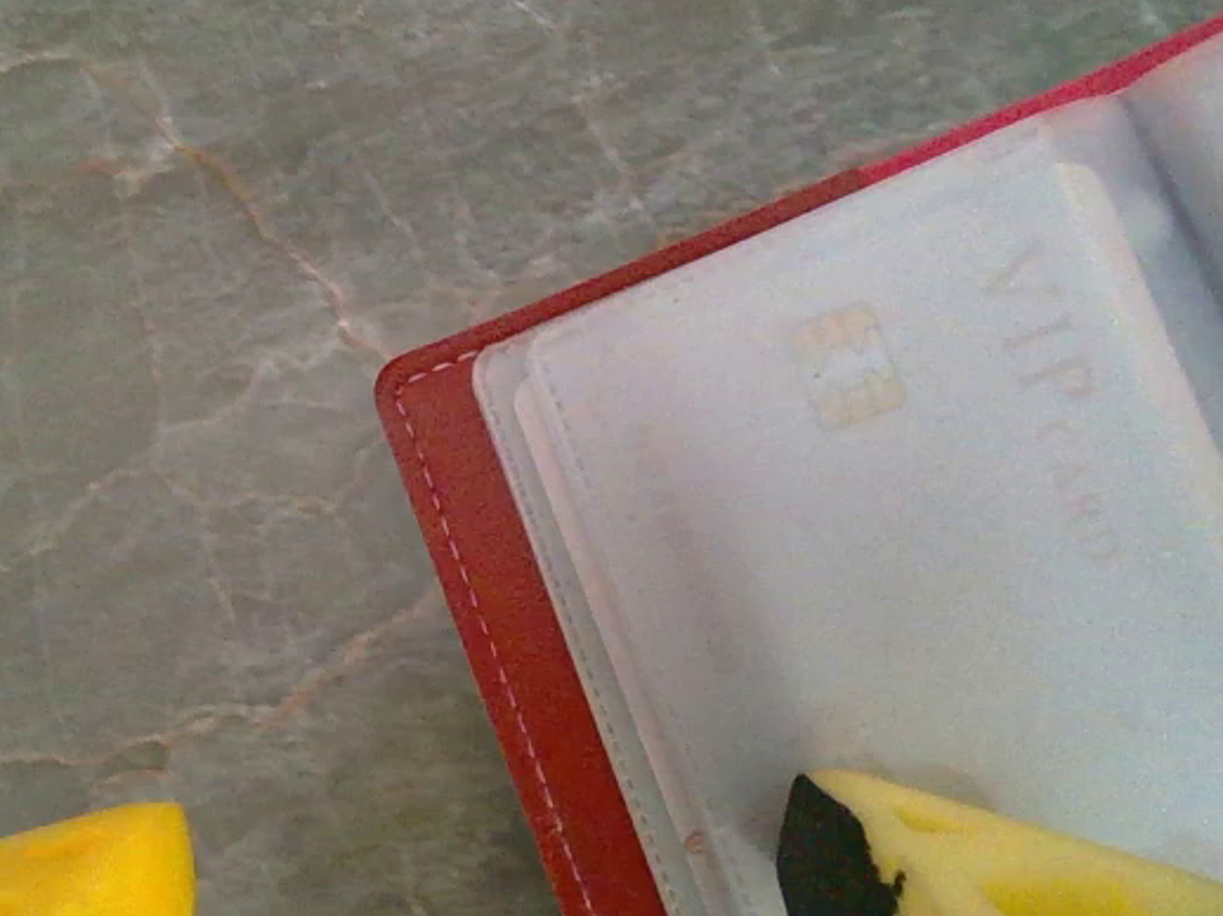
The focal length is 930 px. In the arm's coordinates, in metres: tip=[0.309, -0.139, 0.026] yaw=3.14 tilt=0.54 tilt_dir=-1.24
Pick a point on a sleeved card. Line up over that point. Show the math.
Sleeved card: at (912, 454)
Where the gripper would land: (509, 788)
Error right in the picture ≈ 0.042 m
Error up in the picture ≈ 0.036 m
Picture right, in the arm's axes = (cos(yaw), sin(yaw)) = (cos(3.14), sin(3.14)) = (-1.000, 0.002)
Picture up, in the arm's axes = (-sin(yaw), cos(yaw)) = (-0.002, -1.000)
Move = error right × picture right + error up × picture up = 0.042 × (-1.000, 0.002) + 0.036 × (-0.002, -1.000) = (-0.042, -0.036) m
Goal = tip + move = (0.309, -0.139) + (-0.042, -0.036) = (0.267, -0.175) m
Length of the move = √((-0.042)² + (-0.036)²) = 0.055 m
Lined up before the move (within 0.02 m)? 0.055 ≥ 0.02, so no
